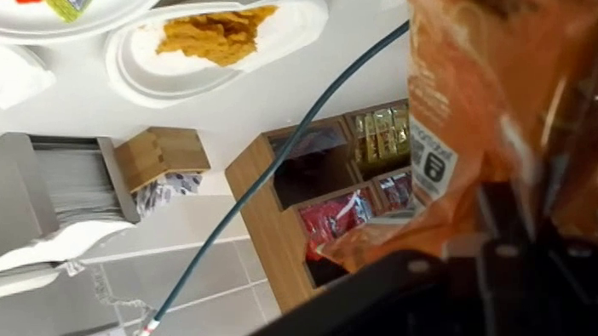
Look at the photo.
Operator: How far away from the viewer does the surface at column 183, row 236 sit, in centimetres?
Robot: roughly 114.2 centimetres
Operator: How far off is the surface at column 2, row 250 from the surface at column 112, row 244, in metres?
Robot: roughly 0.294 metres
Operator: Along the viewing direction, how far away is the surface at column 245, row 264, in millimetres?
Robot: roughly 1275 millimetres
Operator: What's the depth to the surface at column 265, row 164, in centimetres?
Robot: roughly 108.9 centimetres
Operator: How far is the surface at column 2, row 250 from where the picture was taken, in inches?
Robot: roughly 28.0 inches
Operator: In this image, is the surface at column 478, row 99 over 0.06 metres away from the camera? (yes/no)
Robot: yes
